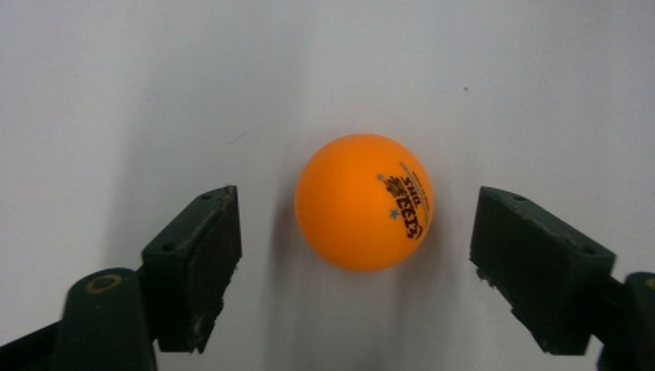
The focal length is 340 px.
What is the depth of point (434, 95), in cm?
12.5
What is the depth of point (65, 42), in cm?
14.4
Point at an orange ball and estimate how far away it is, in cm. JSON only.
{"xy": [366, 203], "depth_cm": 8.2}
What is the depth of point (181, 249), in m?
0.06
